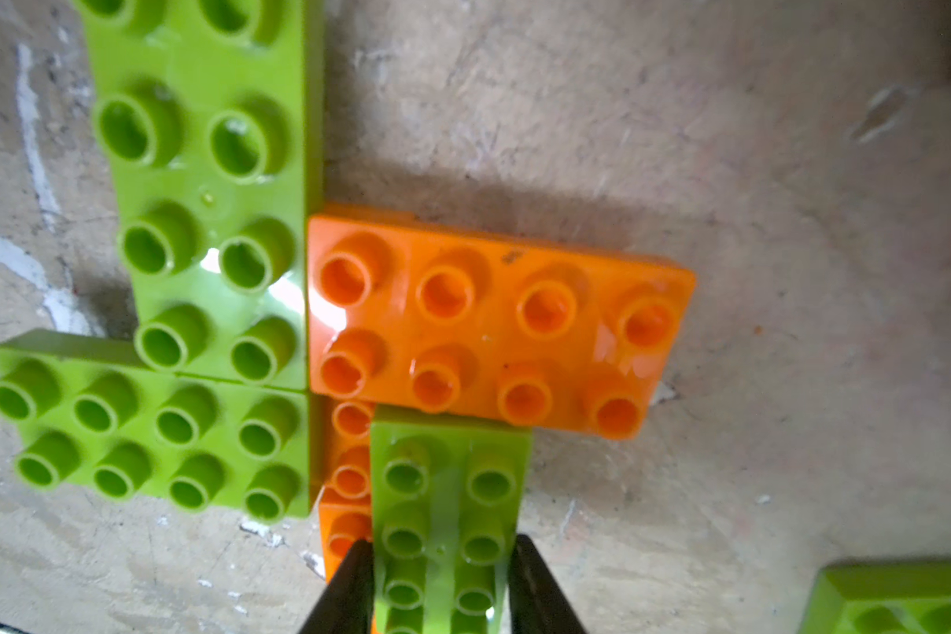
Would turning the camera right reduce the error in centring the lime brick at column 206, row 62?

no

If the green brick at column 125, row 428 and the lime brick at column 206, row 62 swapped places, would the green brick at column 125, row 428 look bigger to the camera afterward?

yes

